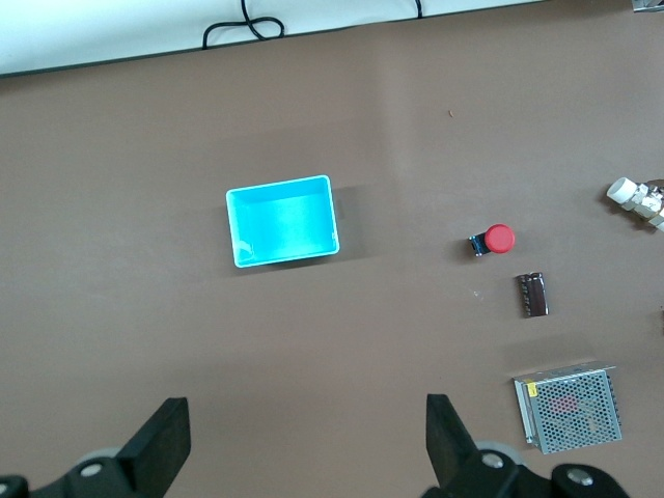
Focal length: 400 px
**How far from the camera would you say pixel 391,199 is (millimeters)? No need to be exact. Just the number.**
609

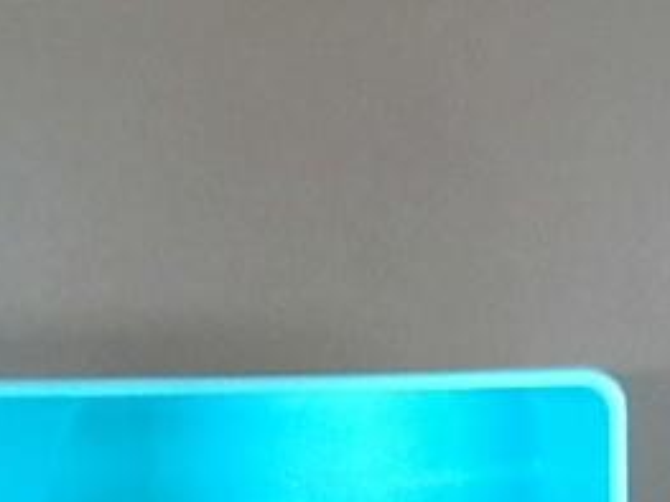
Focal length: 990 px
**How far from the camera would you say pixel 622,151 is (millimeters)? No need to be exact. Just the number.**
270

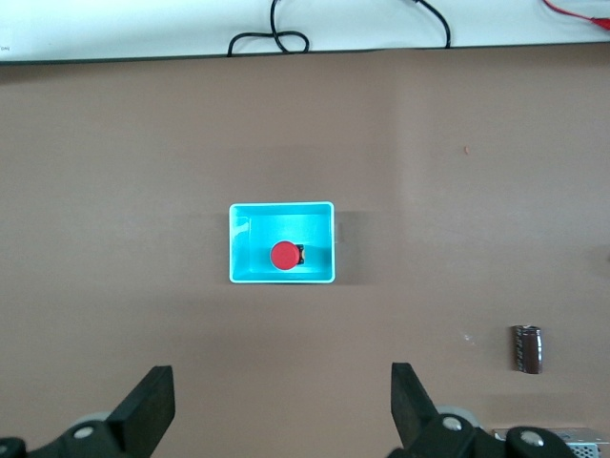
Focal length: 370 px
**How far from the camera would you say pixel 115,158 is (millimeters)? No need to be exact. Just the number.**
605

